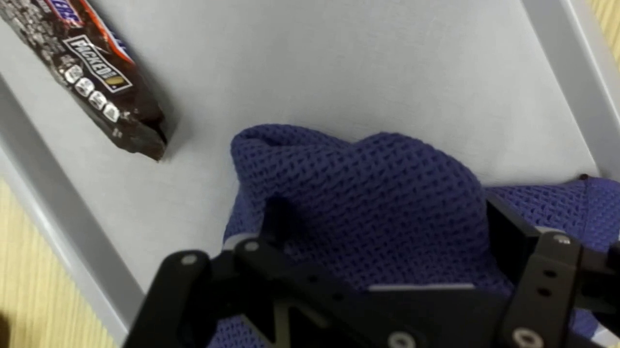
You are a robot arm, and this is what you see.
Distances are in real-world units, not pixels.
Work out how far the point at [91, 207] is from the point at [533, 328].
21.2 centimetres
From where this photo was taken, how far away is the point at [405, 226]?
14.0 centimetres
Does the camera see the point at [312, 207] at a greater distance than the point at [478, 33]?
no
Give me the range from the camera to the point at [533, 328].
7.3 centimetres
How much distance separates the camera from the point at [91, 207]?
20.0 centimetres
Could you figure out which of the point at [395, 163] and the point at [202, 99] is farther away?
the point at [202, 99]
